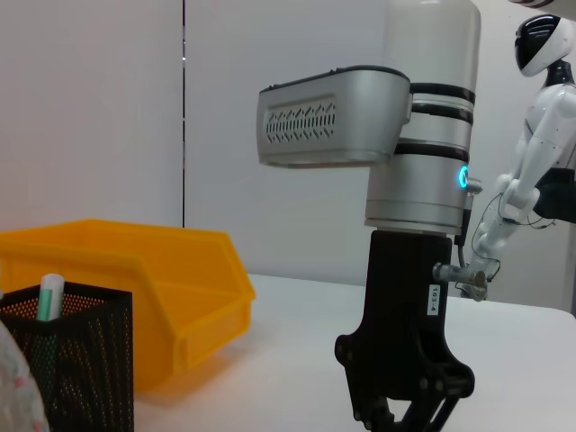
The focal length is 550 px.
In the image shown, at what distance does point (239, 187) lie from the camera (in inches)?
34.82

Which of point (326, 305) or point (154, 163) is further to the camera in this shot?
point (154, 163)

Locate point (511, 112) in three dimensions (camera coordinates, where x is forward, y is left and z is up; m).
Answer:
(2.341, -0.971, 0.450)

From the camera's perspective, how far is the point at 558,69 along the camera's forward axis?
1.837 metres

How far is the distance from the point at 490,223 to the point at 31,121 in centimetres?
161.5

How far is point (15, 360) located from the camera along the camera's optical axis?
0.597 feet

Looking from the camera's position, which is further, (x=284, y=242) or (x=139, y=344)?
(x=284, y=242)

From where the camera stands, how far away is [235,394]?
0.466 meters

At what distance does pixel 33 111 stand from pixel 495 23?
218.0 centimetres

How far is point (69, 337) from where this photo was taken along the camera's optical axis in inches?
12.58

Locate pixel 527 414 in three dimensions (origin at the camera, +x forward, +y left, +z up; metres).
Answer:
(0.447, -0.198, -0.159)

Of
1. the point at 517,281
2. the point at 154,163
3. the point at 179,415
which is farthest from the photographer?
the point at 517,281

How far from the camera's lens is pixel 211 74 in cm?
86.7

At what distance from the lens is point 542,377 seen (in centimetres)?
52.0

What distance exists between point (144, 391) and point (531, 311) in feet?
1.705

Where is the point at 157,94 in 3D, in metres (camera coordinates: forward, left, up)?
(0.820, 0.186, 0.185)

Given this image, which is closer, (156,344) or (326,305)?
(156,344)

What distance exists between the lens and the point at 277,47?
835 mm

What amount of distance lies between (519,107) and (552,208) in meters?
0.525

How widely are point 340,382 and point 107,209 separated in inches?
16.04

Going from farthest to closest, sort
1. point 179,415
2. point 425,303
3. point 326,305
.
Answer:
point 326,305 → point 179,415 → point 425,303

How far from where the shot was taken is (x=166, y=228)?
1.877 feet

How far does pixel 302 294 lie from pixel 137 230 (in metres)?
0.284
